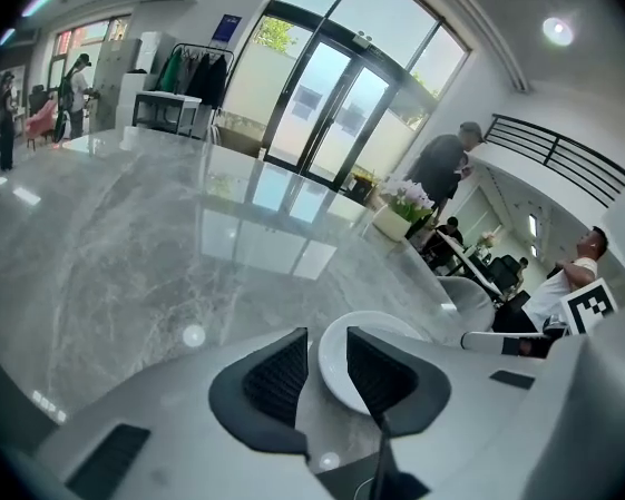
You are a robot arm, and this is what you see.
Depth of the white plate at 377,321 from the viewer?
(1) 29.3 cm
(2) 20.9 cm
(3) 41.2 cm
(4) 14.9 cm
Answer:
(2) 20.9 cm
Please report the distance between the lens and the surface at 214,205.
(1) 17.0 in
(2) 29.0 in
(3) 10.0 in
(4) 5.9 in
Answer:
(3) 10.0 in
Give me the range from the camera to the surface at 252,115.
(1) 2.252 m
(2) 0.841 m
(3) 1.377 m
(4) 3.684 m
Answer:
(1) 2.252 m
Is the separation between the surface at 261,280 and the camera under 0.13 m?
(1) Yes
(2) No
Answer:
(2) No
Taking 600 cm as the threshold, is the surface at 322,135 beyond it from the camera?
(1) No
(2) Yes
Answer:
(1) No
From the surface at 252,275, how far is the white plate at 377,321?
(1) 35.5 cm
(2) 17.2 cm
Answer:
(2) 17.2 cm
